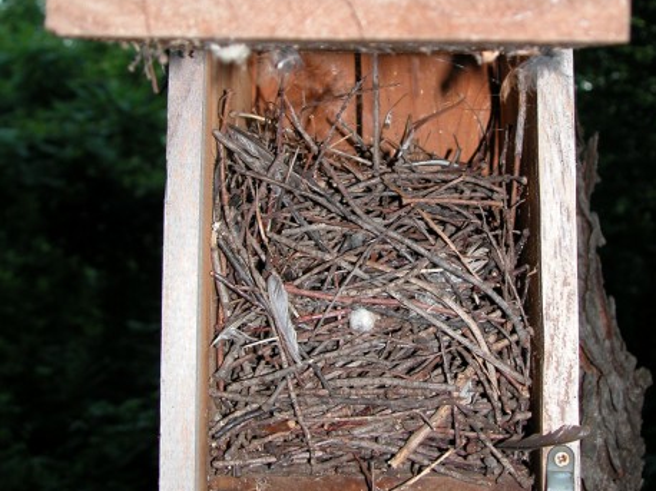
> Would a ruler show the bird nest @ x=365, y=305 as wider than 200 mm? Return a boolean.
False
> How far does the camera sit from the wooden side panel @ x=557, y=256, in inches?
About 24.7 in.
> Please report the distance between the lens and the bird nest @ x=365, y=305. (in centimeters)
Estimated at 65.8 cm.
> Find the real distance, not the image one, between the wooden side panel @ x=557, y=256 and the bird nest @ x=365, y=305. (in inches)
Around 3.5 in, point to point.
